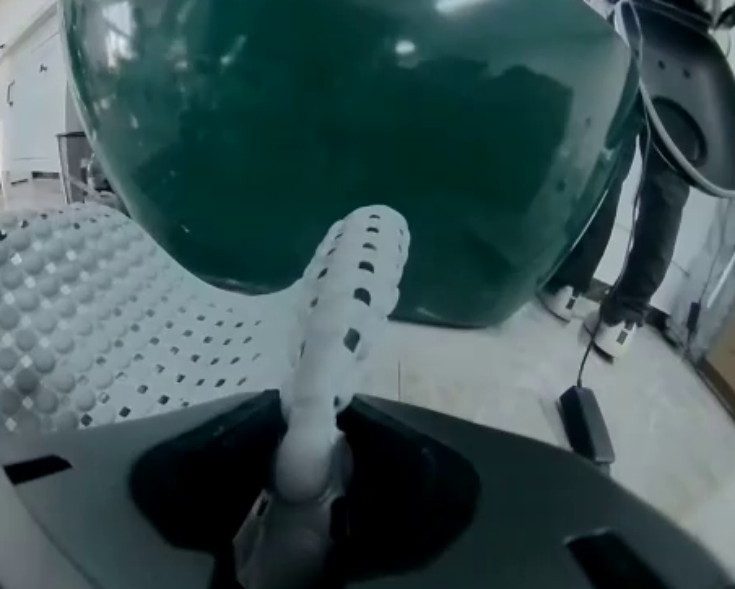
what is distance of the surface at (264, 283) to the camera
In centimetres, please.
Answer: 35.0 cm.
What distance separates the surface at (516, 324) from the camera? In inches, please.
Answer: 20.6 in.
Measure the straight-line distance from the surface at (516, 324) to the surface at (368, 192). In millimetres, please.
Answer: 459 mm.
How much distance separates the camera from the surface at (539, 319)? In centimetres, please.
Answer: 58.2 cm.
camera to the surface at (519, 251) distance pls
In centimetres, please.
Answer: 32.9 cm.
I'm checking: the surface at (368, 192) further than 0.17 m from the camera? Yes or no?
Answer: Yes.
